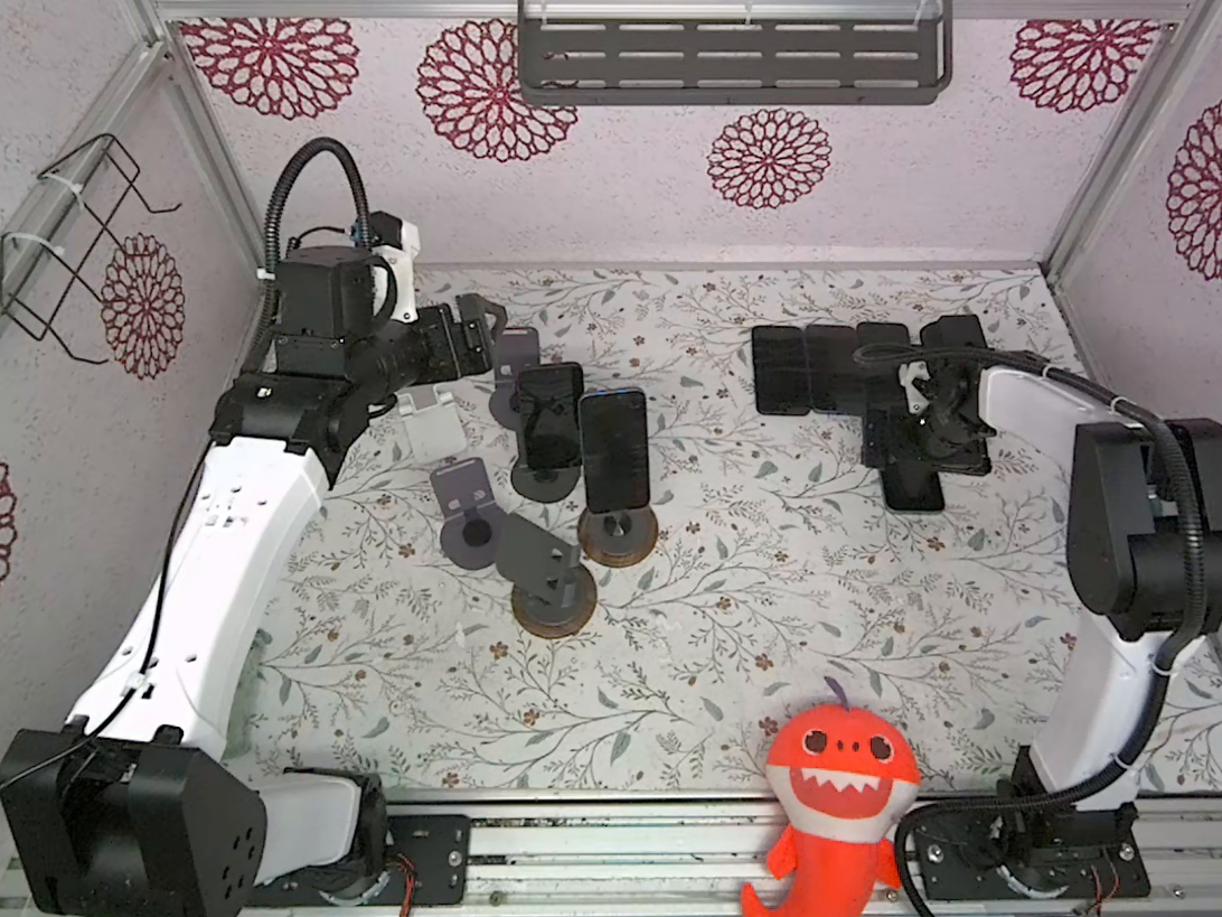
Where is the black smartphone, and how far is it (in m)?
(781, 382), 1.102 m
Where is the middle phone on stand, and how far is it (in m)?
(618, 449), 0.878 m
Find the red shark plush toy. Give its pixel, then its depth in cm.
(839, 767), 73.1 cm
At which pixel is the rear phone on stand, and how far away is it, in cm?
(551, 398), 106.9 cm
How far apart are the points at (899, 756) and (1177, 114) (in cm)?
83.4
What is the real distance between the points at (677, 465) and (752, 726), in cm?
31.0
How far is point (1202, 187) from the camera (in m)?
0.991
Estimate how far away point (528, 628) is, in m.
0.896
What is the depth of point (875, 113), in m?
1.098
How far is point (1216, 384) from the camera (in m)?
0.970
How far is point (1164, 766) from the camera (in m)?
0.813
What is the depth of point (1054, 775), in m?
0.647
